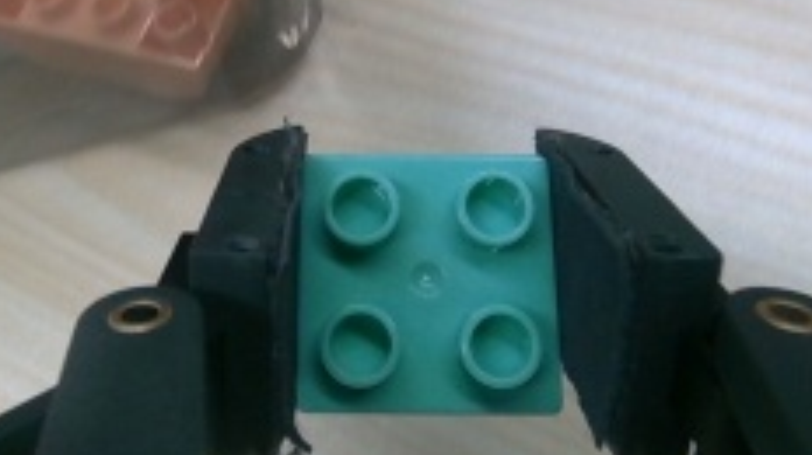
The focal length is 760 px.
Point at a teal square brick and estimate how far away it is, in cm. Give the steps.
Location: (425, 330)
Edge pixels: (430, 159), (430, 411)
Size in the image = 411 − 159 = 252 px
Real size ≈ 3.0 cm
Distance from the camera = focal length × real size ÷ size in the image = 760 × 3.0 ÷ 252 = 9.0 cm
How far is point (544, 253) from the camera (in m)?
0.094
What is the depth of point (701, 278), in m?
0.072
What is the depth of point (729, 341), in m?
0.068
